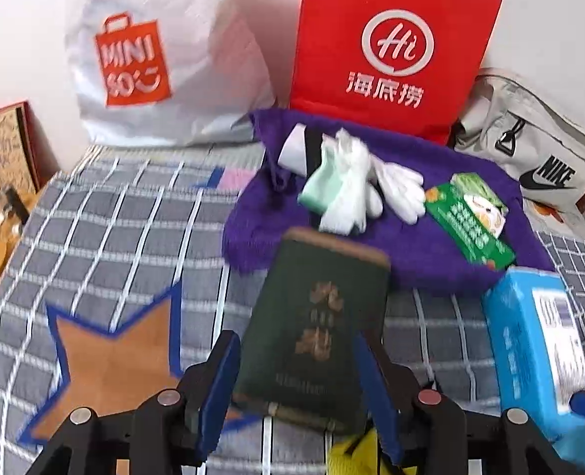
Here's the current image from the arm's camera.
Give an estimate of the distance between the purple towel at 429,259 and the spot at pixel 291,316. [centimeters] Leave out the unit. 14.4
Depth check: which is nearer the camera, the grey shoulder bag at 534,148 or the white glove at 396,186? white glove
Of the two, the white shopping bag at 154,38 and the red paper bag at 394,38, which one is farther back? red paper bag
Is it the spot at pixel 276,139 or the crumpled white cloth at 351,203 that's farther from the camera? spot at pixel 276,139
